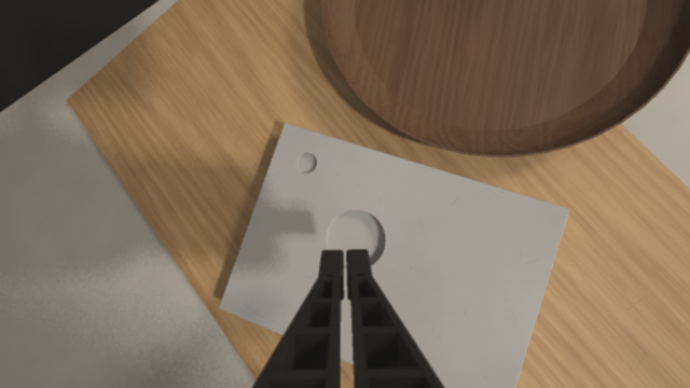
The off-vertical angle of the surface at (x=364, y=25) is 90°.
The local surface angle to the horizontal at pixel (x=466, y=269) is 0°.
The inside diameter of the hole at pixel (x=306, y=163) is 1.2 cm.
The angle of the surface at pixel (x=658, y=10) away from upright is 64°.
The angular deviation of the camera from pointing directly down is 10°.
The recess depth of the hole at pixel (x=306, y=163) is 0.3 cm.
